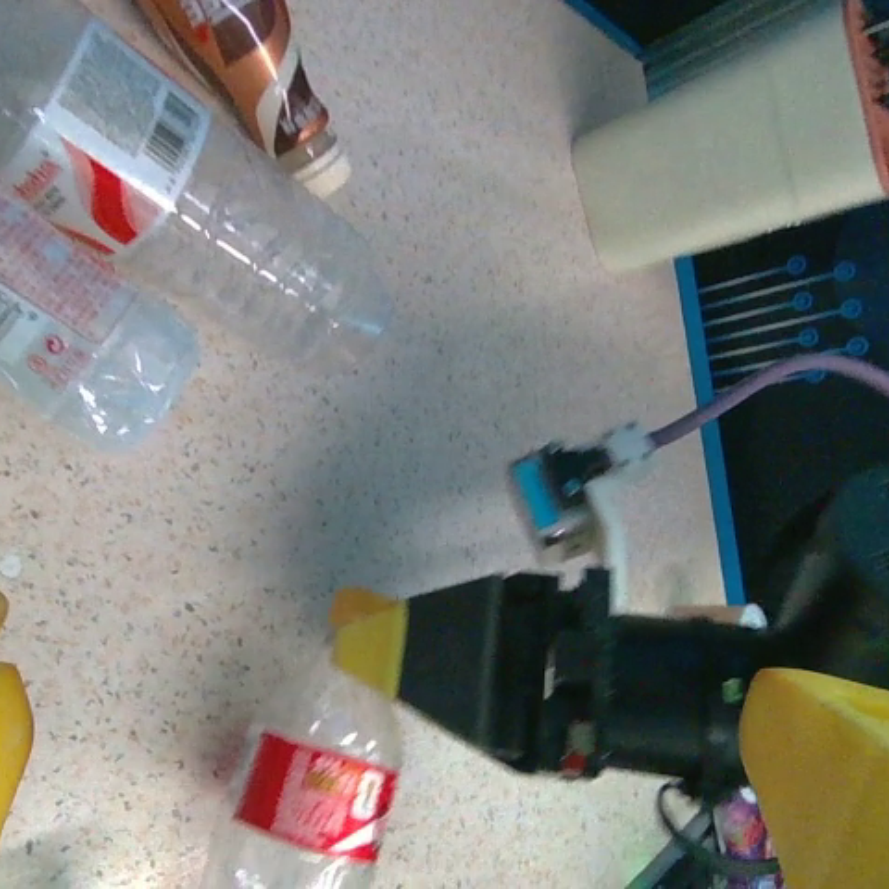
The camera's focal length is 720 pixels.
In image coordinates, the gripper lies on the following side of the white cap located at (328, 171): right.
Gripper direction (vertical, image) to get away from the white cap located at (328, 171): down.
